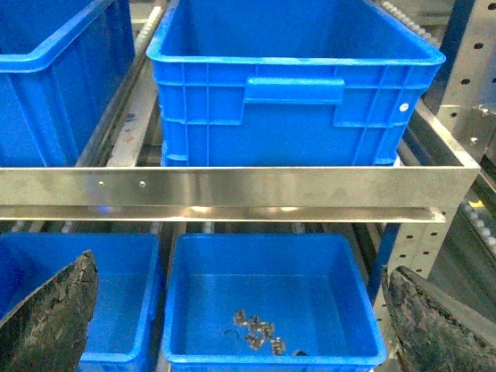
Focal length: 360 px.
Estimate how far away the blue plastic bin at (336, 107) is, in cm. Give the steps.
Actual size ≈ 31.5 cm
Opposite edges: (154, 73), (435, 73)
Apparent size = 435 - 154 = 281 px
Depth = focal length * actual size / apparent size = 360 * 31.5 / 281 = 40.4 cm
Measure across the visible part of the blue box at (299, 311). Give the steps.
Actual size ≈ 42.6 cm
Opposite edges: (165, 310), (372, 313)
Apparent size = sqrt((372 - 165)^2 + (313 - 310)^2) = 207 px
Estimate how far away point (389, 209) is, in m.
0.468
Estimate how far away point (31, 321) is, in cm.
7.4
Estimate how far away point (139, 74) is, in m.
0.780
